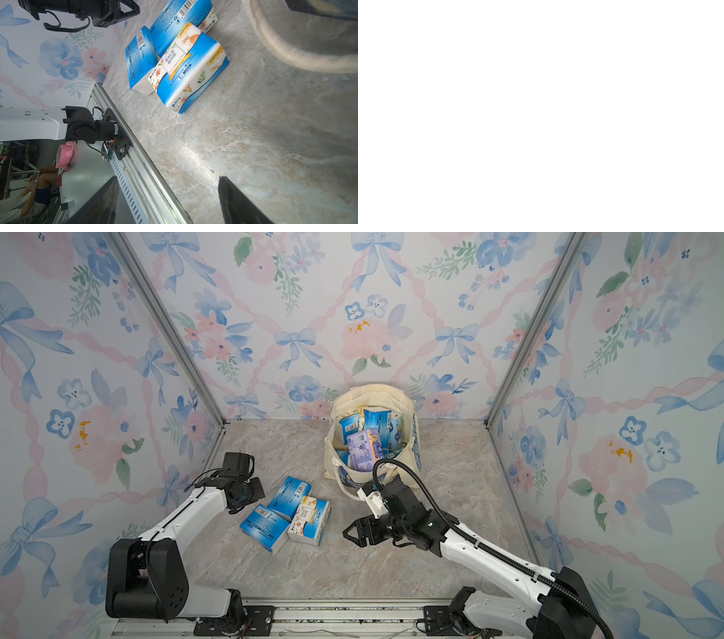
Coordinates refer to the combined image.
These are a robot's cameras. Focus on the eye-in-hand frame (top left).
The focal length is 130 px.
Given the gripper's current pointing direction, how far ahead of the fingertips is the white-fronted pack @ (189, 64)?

170 mm

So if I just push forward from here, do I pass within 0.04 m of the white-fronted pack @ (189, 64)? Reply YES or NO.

NO

